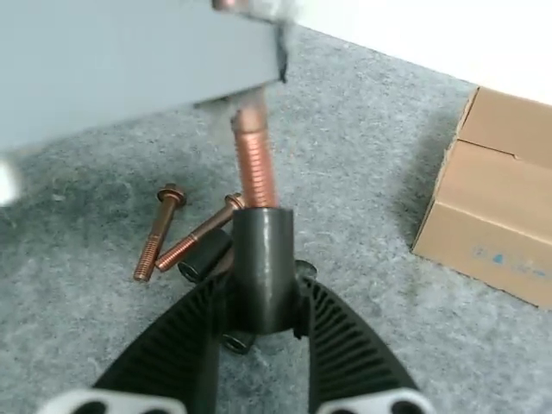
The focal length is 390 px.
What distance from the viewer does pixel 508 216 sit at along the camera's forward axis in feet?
0.932

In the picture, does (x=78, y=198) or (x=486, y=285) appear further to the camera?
(x=78, y=198)

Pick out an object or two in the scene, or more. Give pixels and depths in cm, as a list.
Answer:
- dark sleeve [262, 263]: 11.4 cm
- spare sleeve [204, 255]: 23.9 cm

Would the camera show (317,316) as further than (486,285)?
No

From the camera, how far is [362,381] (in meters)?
0.082

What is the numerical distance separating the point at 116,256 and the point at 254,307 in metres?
0.169

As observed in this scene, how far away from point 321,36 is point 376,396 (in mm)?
488

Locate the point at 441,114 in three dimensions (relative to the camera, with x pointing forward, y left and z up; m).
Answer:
(0.379, -0.151, 0.090)

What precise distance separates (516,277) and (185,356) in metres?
0.214

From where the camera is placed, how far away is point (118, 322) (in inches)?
8.67

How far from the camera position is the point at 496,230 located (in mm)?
218

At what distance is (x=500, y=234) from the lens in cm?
21.8

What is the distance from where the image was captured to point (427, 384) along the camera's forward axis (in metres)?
0.201

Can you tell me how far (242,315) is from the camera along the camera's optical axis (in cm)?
11.5

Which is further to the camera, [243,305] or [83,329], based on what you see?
[83,329]

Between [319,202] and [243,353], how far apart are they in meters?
0.125

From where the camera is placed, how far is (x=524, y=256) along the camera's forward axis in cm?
21.9

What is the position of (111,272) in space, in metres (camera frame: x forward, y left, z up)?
(0.242, 0.108, -0.040)
